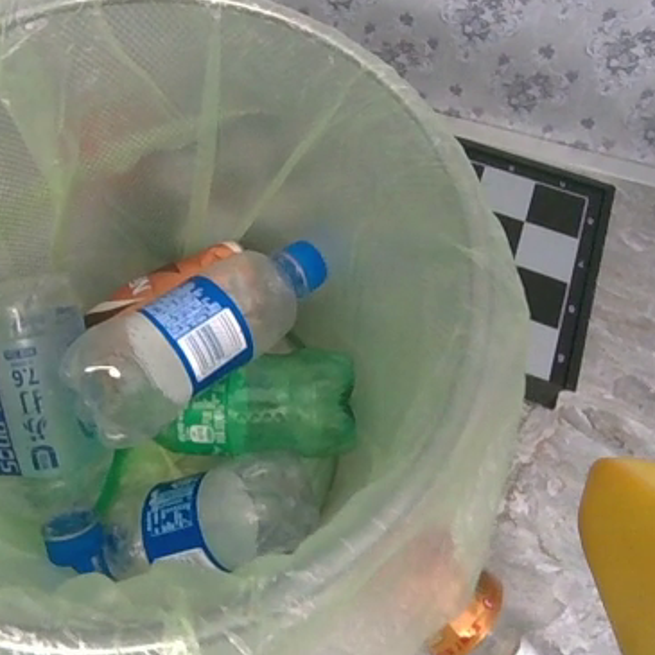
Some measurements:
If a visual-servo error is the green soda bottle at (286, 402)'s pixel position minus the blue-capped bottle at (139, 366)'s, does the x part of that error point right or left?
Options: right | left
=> right
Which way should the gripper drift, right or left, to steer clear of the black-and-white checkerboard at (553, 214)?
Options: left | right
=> left
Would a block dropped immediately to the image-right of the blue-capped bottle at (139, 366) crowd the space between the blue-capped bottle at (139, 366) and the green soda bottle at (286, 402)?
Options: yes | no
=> yes
